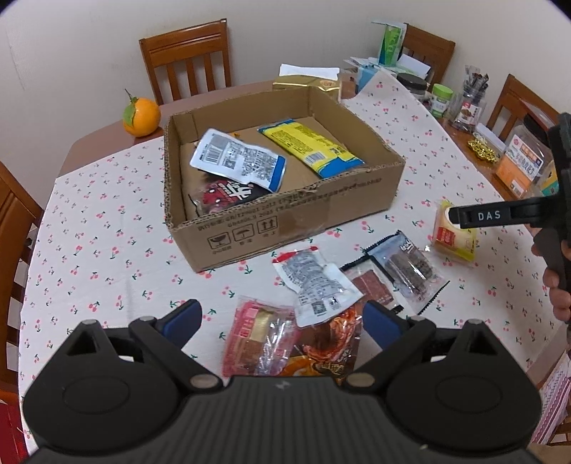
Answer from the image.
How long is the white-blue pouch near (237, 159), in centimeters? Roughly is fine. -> 11 cm
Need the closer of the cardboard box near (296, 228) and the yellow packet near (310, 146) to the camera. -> the cardboard box
